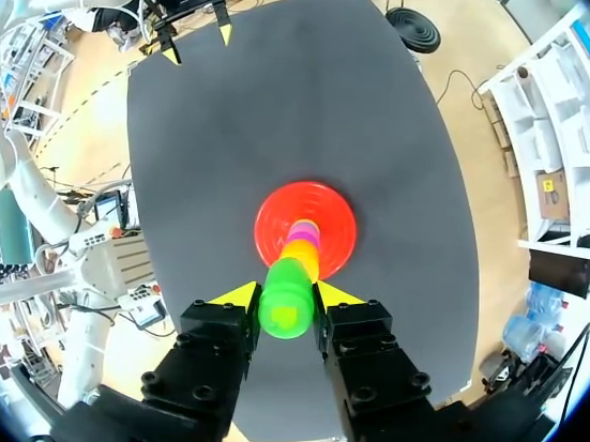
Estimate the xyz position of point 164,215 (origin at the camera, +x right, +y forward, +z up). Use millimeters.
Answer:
(-271, 415, 7)

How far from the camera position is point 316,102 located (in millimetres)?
373

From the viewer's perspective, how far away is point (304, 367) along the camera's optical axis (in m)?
0.399

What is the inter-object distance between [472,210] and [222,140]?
1.392 metres

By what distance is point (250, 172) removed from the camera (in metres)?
0.392

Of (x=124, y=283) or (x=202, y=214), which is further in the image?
(x=124, y=283)

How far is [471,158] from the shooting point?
1.040 m

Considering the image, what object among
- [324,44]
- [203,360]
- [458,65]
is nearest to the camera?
[203,360]

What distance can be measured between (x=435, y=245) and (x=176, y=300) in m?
0.536

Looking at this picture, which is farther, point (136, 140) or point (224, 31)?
point (136, 140)

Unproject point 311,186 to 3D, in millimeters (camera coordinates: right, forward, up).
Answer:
(26, 364, 55)

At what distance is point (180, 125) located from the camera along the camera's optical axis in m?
0.400

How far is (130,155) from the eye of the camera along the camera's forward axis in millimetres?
419

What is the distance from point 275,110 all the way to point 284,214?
7.60 inches

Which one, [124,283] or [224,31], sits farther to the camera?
[124,283]

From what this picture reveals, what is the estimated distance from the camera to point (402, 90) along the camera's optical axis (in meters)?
0.354

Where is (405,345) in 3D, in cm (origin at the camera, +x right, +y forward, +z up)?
(22.6, 37.8, -26.2)

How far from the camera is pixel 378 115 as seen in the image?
1.191 feet

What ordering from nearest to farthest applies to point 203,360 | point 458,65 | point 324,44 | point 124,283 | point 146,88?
point 203,360 < point 324,44 < point 146,88 < point 124,283 < point 458,65

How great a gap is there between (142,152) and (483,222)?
1652 millimetres

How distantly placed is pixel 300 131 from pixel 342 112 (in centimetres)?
8.4

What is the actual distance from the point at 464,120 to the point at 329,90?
125.9 centimetres

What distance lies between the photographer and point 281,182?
38.8 centimetres
